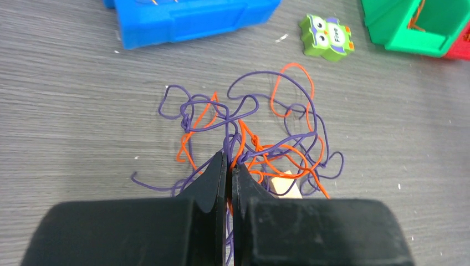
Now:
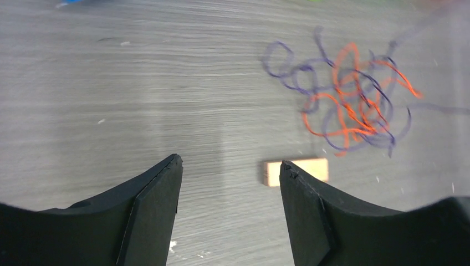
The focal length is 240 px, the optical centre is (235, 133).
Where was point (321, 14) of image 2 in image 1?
[340, 73]
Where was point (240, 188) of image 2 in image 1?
hidden
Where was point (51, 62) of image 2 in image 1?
[98, 99]
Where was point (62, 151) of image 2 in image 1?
[93, 185]
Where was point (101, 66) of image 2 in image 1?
[143, 105]
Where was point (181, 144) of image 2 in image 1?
hidden
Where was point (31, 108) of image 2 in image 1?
[72, 140]
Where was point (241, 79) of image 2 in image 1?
[271, 126]
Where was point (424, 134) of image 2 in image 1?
[452, 192]
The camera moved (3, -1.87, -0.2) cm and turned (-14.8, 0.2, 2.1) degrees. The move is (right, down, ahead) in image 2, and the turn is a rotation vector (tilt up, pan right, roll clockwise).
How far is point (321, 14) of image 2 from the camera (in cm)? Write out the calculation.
Same point in image 1: (340, 73)
Lens distortion: small
Without the rotation = (340, 73) rotated by (14.8, -0.2, -2.1) degrees = (347, -3)
Shift in x = 347 − 321 = 26 px
Pixels from centre = 347 − 235 = 112 px
Depth = (focal length × move right − pixels from centre × move ahead) / shift = (240 × 3 − 112 × (-0.2)) / 26 = (720 − (-22.4)) / 26 = 742.4 / 26 = 28.6 cm
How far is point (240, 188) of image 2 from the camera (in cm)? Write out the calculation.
Same point in image 1: hidden, so can't triangulate
Depth by eye ≈ 24.9 cm
